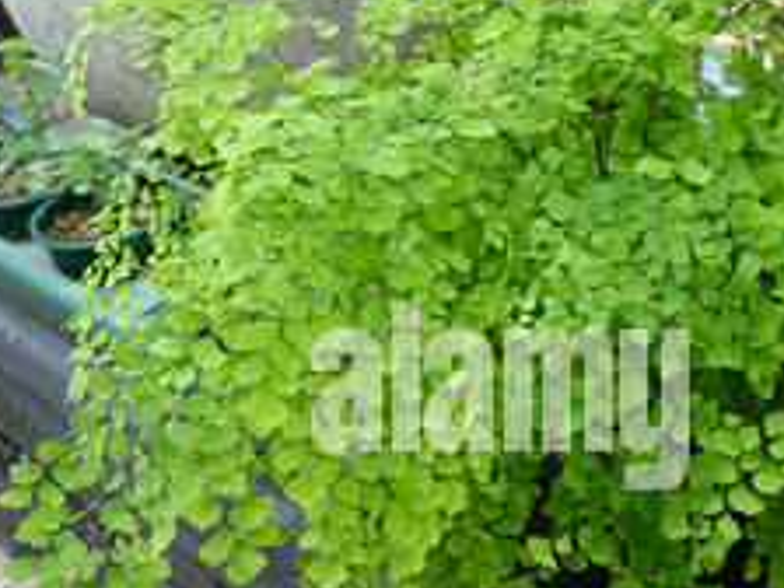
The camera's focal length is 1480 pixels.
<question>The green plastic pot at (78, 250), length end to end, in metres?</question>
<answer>~0.13 m</answer>
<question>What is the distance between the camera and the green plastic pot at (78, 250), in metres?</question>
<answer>~1.66 m</answer>
